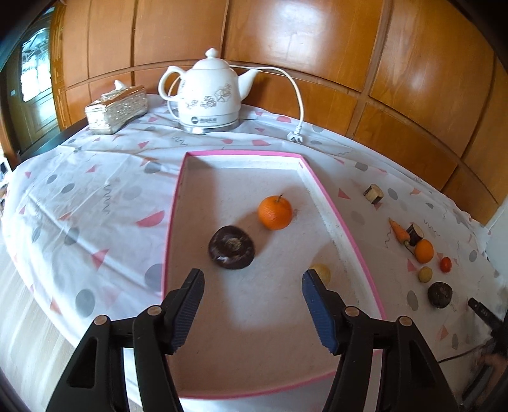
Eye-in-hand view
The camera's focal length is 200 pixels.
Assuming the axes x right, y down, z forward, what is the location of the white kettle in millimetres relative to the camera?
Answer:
-81, -262, 328
